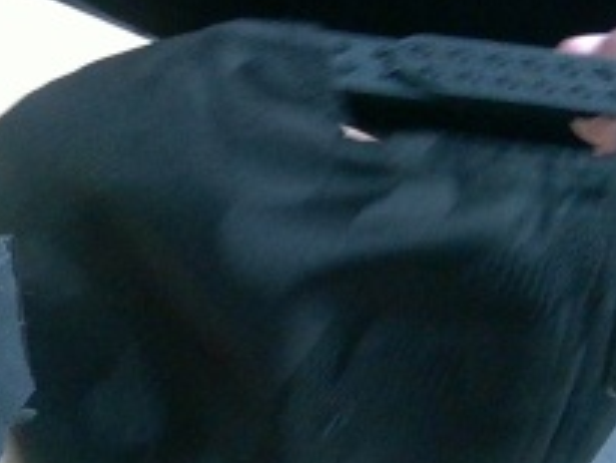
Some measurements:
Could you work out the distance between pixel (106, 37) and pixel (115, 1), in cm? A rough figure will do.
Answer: 86 cm or so.
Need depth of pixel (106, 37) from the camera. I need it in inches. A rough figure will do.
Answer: 21 in, roughly.
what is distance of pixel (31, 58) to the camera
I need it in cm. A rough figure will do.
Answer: Close to 48 cm.
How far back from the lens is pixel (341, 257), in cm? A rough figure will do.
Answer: 14 cm.
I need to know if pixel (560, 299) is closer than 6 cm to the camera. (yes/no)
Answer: No.
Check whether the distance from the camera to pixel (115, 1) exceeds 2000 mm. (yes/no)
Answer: No.
